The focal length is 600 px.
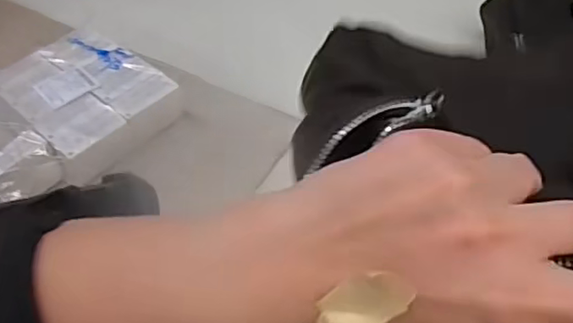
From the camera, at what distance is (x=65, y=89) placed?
741 millimetres

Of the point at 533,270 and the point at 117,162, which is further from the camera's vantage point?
the point at 117,162

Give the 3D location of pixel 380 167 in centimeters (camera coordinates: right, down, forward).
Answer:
(3.1, 0.2, 20.8)

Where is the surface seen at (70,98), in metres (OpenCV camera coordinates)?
(-0.274, -0.080, 0.734)

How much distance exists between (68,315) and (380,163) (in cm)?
11.9

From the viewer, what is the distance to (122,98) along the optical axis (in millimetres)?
736

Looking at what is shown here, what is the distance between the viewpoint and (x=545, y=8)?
0.857m

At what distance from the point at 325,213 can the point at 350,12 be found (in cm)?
69.4

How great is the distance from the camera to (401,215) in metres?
0.196

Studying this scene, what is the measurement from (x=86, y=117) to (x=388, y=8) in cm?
44.7

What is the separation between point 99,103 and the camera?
2.401ft

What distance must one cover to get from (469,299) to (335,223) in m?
0.047

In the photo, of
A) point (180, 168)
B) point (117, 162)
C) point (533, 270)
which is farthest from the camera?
point (180, 168)

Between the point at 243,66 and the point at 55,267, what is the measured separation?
2.118 ft

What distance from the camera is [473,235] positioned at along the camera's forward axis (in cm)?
19.2

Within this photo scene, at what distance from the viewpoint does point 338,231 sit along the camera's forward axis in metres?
0.200

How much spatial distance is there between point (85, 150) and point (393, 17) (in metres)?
0.463

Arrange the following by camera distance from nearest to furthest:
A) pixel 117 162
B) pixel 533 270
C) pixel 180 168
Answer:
pixel 533 270 < pixel 117 162 < pixel 180 168

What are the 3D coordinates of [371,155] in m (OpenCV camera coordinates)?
(0.029, -0.002, 0.214)

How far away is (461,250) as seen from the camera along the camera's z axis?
192 mm

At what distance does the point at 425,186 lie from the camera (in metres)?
0.197
